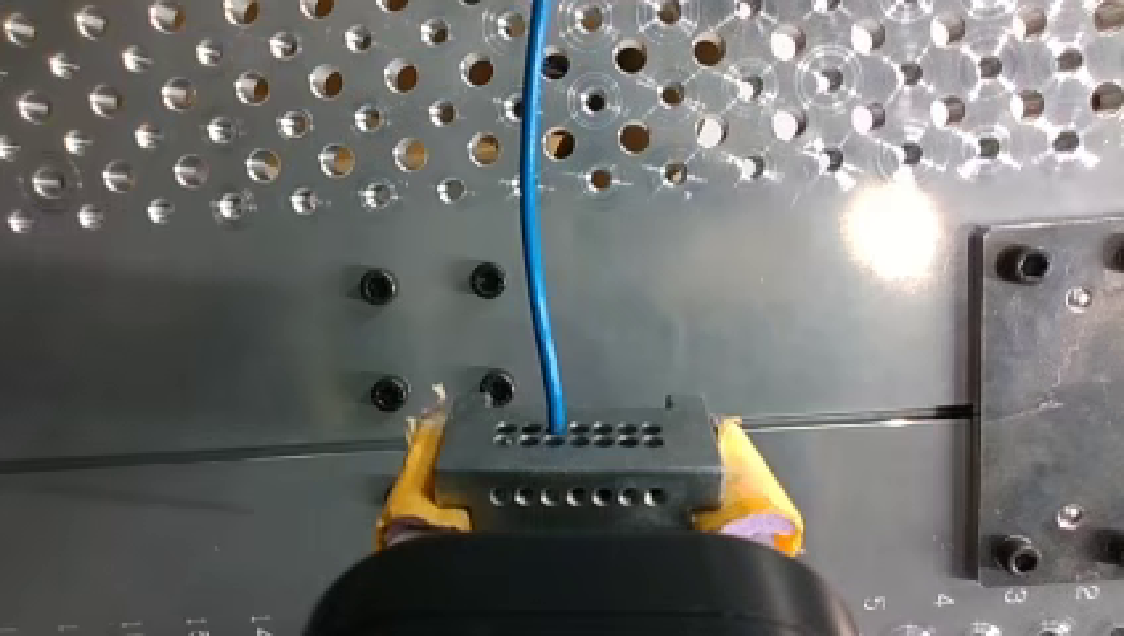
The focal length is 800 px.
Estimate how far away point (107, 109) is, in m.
0.216
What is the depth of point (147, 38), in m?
0.211
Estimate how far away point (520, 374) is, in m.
0.223
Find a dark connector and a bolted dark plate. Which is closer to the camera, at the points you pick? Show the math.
Dark connector: pixel (576, 451), depth ~ 11.5 cm
Bolted dark plate: pixel (1048, 396), depth ~ 21.4 cm
Compare the depths: 11.5 < 21.4
Answer: dark connector
